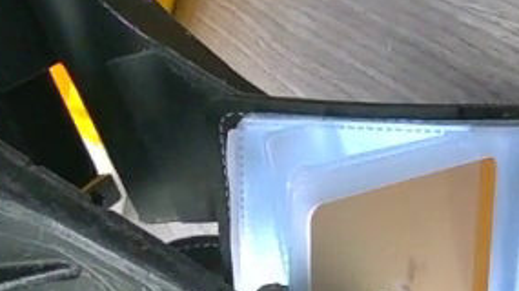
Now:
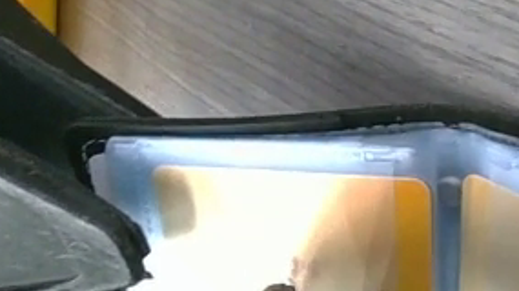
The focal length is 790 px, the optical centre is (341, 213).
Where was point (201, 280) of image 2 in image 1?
hidden
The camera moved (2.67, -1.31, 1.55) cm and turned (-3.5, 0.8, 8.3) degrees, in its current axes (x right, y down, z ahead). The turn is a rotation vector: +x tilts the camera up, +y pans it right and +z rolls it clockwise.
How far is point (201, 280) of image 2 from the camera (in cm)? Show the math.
Match in image 1: hidden, so can't triangulate
Estimated depth ≈ 15.9 cm
